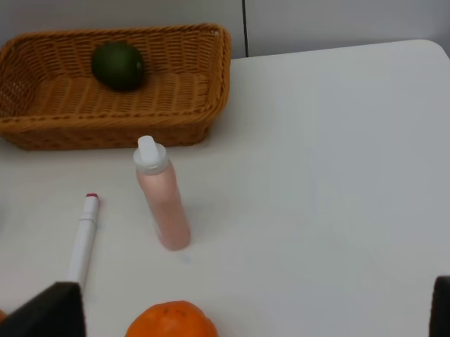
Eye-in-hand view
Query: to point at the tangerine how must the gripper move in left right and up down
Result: 0.056 m to the left; 0.156 m down
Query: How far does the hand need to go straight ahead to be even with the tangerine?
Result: 0.172 m
